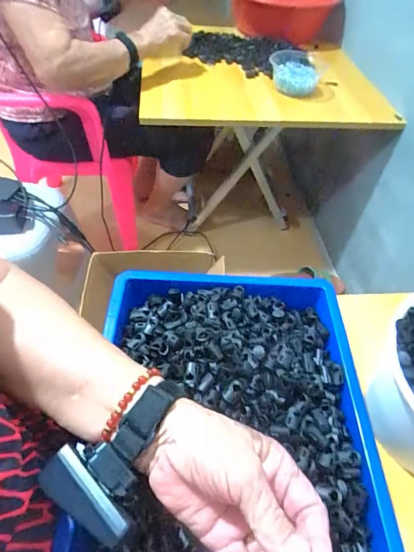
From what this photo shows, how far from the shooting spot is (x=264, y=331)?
358 mm

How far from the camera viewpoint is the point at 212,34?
107.1 centimetres

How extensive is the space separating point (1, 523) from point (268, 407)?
20.7 centimetres

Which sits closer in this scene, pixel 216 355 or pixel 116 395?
pixel 116 395

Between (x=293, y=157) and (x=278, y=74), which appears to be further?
(x=293, y=157)

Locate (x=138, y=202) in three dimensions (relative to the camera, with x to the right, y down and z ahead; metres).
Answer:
(-0.228, -0.244, 1.191)

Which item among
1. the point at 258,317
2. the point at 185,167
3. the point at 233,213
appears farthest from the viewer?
the point at 233,213

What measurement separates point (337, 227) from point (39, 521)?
124.4 cm

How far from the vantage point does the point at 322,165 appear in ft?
3.587

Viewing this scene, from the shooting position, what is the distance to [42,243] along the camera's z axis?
2.747 ft

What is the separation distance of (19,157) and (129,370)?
968 mm

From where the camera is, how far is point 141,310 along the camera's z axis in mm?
390

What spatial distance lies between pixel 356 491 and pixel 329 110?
853 millimetres

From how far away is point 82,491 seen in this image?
22.3 cm

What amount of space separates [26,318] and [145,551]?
20.1 cm

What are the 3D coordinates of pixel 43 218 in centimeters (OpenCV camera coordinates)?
(-37.8, -13.4, 82.5)

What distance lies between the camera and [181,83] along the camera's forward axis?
33.48 inches

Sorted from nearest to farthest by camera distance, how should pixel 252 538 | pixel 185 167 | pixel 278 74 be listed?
pixel 252 538, pixel 278 74, pixel 185 167

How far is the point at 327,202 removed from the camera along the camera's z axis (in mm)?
1218

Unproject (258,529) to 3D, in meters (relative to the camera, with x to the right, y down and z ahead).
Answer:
(0.031, 0.153, 0.215)

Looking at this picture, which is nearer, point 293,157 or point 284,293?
point 284,293

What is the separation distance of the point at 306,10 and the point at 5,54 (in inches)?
29.50

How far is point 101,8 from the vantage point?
1.005 meters
